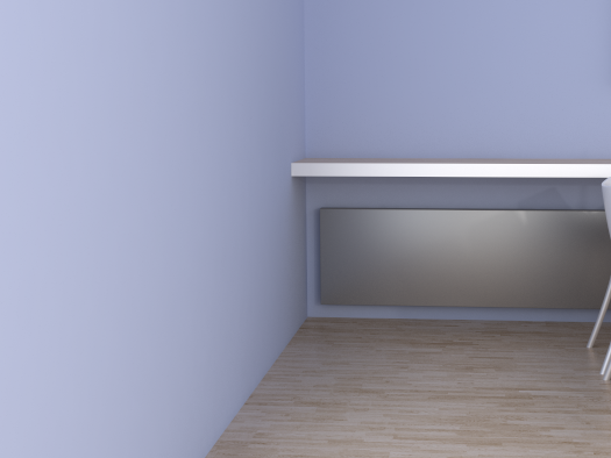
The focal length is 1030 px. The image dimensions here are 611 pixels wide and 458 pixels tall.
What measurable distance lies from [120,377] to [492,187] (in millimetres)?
3152

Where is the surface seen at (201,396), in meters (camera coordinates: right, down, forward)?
(-0.33, 0.53, 3.25)

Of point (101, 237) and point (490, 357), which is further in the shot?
point (490, 357)

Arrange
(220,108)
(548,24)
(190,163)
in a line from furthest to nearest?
(548,24), (220,108), (190,163)

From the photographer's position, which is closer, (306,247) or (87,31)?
(87,31)

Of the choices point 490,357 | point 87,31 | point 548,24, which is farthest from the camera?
point 548,24

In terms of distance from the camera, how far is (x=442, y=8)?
5181 mm

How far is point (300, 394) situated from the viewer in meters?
4.00

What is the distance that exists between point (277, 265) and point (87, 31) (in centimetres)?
239

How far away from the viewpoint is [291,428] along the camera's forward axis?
358cm

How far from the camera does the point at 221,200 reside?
3516 mm

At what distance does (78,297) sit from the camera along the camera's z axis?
87.3 inches

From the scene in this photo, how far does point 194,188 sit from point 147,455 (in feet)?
2.82

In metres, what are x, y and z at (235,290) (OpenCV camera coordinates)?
(-0.25, 0.22, 3.74)

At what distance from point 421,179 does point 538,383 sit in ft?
4.98

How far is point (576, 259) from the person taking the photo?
5147 millimetres

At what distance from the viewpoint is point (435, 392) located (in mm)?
3999

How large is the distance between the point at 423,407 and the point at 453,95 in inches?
77.9

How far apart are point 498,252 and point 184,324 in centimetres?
254

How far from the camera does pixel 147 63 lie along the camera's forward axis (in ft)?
8.85

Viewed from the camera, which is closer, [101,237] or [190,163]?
[101,237]

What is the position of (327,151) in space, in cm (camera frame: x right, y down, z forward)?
(12, -40, 536)

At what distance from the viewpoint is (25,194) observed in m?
1.95
